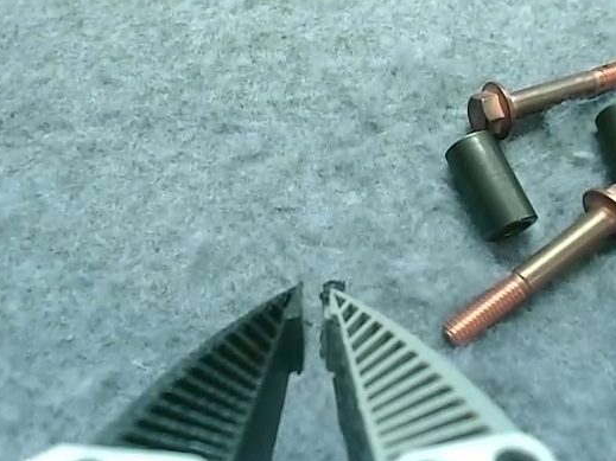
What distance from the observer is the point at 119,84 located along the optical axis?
22.2cm

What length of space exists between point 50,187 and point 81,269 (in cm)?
3.8

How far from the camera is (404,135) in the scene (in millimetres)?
198

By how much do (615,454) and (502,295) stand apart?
5.4cm

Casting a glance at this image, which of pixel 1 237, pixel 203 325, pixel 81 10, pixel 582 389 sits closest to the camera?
pixel 582 389

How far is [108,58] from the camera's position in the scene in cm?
22.7

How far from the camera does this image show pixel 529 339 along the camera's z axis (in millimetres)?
166

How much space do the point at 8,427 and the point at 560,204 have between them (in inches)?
7.68

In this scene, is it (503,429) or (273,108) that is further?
(273,108)

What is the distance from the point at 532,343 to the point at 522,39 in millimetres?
119

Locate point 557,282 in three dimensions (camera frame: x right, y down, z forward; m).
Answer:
(0.081, 0.017, 0.171)

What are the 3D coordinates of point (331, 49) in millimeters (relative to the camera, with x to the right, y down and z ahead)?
(10, -74, 215)

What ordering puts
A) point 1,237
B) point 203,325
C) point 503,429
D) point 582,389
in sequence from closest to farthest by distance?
point 503,429, point 582,389, point 203,325, point 1,237

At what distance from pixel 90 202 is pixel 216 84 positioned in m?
0.066

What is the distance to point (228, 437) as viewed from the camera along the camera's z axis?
8.3cm

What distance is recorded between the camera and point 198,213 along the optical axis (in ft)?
0.642

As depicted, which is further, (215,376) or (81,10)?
(81,10)

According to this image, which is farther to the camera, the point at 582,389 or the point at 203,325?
the point at 203,325

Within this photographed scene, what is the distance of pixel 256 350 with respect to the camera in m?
0.105

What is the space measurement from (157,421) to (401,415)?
0.126ft

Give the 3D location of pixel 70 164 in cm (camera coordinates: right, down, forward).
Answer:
(-9.1, -2.6, 21.0)

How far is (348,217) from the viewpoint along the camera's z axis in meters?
0.189

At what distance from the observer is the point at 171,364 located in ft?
0.580
